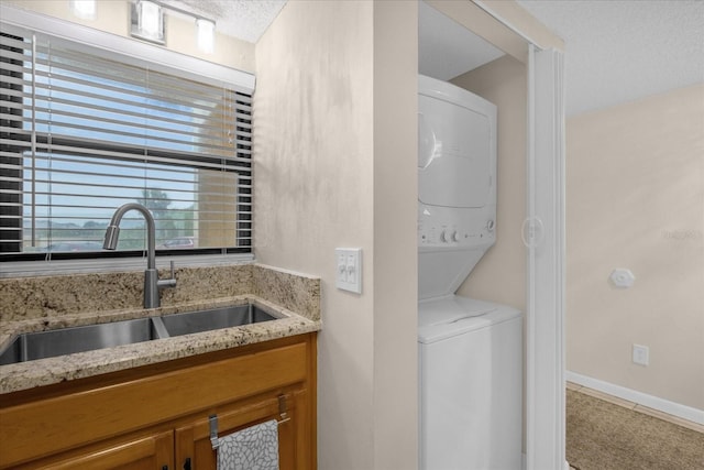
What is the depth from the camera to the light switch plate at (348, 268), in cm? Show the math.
Edge pixels: (349, 247), (349, 292)
Real size parallel to the image plane ~ 14.6 cm
Size in pixels = 292 - 247 = 45 px
Focal length ~ 350 px
Depth = focal length * real size / size in pixels = 350 * 14.6 / 45 = 113.6 cm
